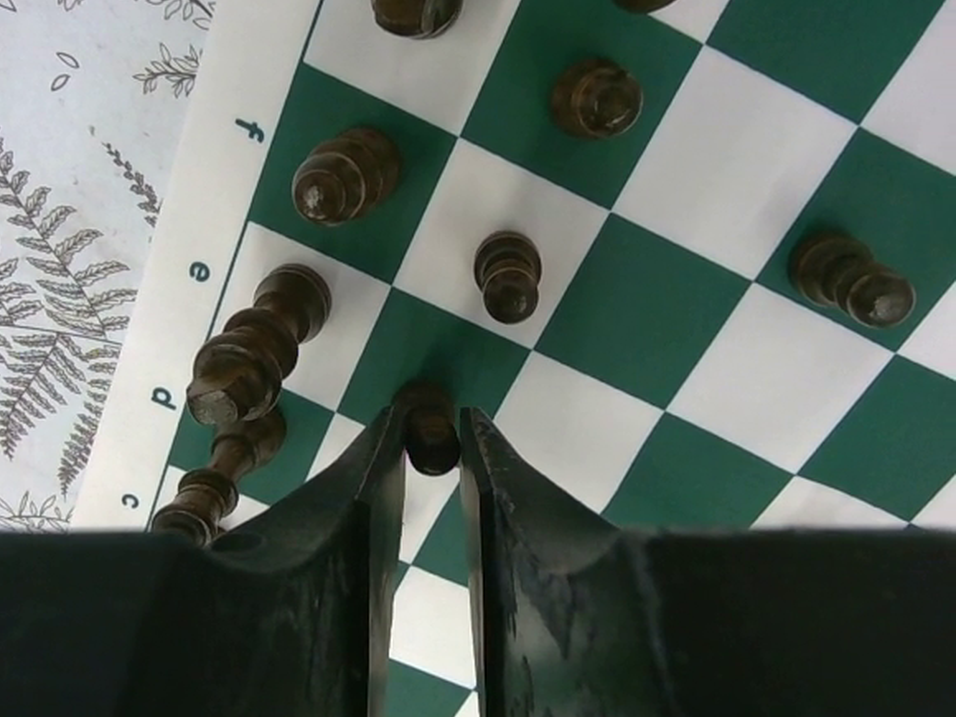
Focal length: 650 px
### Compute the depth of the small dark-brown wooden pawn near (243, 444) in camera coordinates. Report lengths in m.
0.155 m

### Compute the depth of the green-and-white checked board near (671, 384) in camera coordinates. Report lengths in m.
0.157 m

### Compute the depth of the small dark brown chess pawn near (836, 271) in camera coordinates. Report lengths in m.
0.130 m

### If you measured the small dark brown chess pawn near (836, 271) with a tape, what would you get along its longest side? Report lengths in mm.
27 mm

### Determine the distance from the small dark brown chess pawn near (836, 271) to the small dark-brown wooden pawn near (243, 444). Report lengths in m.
0.136 m

